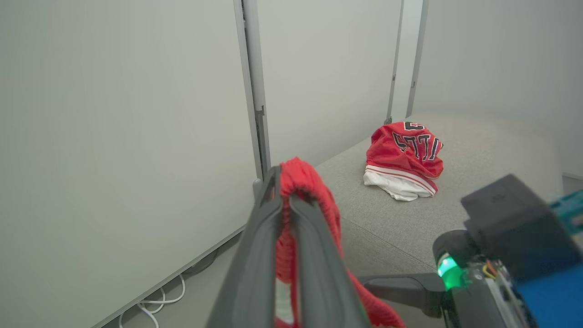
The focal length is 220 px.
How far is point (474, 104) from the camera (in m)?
1.130
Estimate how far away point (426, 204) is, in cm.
44.8
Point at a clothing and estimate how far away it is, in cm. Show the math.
Pixel: (403, 162)
Endpoints: (399, 199), (409, 122)
Span in the image = √((409 − 399)² + (199 − 122)²) = 78 px
Actual span ≈ 18.0 cm
Distance = focal length × actual span / span in the image = 220 × 18.0 / 78 = 50.8 cm
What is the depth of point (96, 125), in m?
0.453
